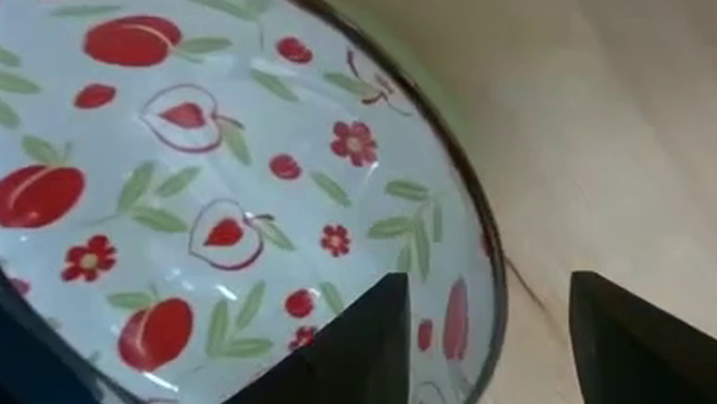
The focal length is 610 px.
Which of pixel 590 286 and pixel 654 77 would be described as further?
pixel 654 77

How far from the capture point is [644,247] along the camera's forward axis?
15.0 cm

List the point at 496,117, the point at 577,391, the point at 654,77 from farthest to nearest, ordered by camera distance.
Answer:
the point at 577,391 > the point at 496,117 > the point at 654,77

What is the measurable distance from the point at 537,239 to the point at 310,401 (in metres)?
0.11

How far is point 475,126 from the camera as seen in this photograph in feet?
0.50

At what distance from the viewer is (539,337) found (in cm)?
18.0

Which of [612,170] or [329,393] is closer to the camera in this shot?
[329,393]

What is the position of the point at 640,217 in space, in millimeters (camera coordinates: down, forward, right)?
(4, 146, 71)

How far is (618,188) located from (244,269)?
0.10 metres

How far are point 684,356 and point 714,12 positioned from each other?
0.08m

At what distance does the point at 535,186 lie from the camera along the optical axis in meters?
0.15

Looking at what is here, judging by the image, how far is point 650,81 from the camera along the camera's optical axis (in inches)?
5.05

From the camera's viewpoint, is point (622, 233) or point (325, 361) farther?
point (622, 233)

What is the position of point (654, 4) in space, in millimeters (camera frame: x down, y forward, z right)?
(-41, 120, 62)

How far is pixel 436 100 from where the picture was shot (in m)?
0.15

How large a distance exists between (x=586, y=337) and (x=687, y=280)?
0.08 meters

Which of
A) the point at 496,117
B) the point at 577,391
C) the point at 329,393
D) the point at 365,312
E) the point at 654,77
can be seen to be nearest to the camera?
the point at 329,393

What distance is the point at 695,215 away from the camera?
0.14 m

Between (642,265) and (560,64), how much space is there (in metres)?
0.06

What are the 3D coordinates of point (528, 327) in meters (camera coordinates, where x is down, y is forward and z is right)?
(0.038, 0.180, 0.052)

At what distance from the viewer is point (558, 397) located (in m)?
0.19

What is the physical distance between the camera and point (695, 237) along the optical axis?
0.468 ft
